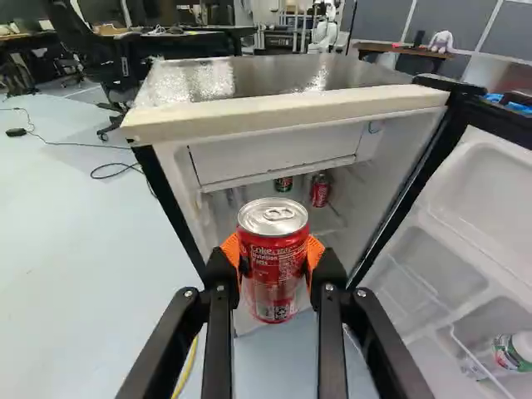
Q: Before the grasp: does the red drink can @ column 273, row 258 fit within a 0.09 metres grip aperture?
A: Yes.
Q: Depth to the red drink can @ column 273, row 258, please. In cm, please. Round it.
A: 15 centimetres or so.
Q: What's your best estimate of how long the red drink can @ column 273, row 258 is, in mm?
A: Best guess, 114 millimetres.
